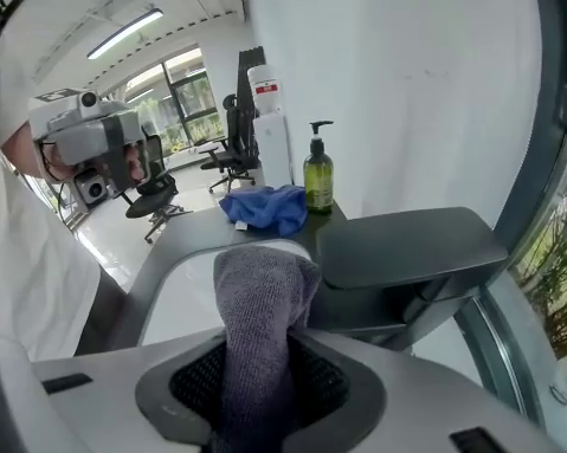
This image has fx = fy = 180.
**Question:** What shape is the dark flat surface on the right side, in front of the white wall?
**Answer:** Roughly rectangular with rounded corners

**Question:** Tell me the distance from the viewpoint to the pump bottle at (317, 178). No need to be exact. Reply in plain English.
**Answer:** The z-distance from the camera to the pump bottle at (317, 178) is 35 cm.

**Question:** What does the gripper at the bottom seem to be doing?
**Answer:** Holding a cloth, perhaps for wiping or tidying

**Question:** The spot at (412, 248): less than 16 cm from camera?
**Answer:** Yes.

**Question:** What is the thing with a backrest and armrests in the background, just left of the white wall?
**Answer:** It is a black office chair.

**Question:** The cloth at (258, 327) to the spot at (264, 208), how far? No need to be exact. Reply in plain English.
**Answer:** The distance from the cloth at (258, 327) to the spot at (264, 208) is 31 cm.

**Question:** Identify the one closer to the camera: the spot at (264, 208) or the cloth at (258, 327). Reply in plain English.
**Answer:** Between the cloth at (258, 327) and the spot at (264, 208), the nearer to the camera turns out to be the cloth.

